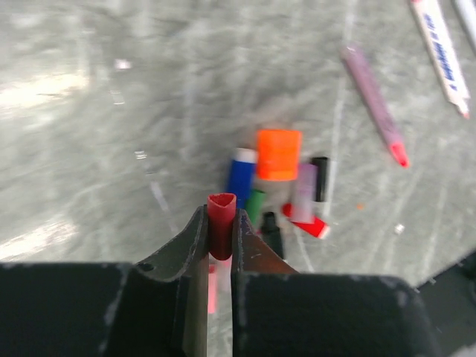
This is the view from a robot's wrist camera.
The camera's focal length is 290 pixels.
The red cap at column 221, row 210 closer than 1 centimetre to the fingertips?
no
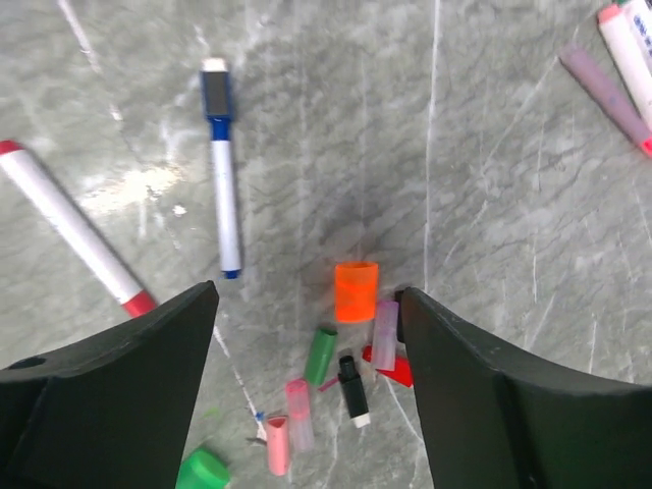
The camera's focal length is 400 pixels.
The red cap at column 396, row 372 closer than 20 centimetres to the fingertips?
yes
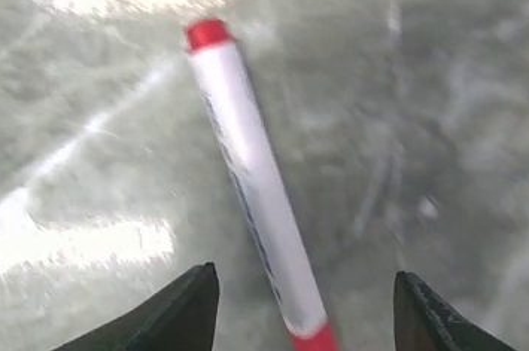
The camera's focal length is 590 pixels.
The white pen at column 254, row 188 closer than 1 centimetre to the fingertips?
no
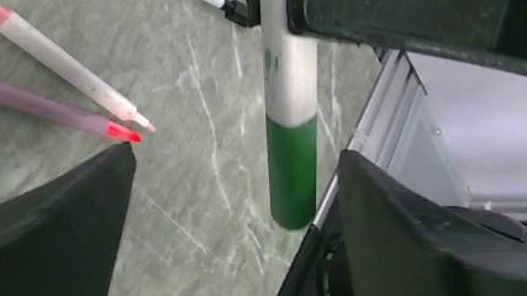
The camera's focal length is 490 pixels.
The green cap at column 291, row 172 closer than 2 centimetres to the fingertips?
no
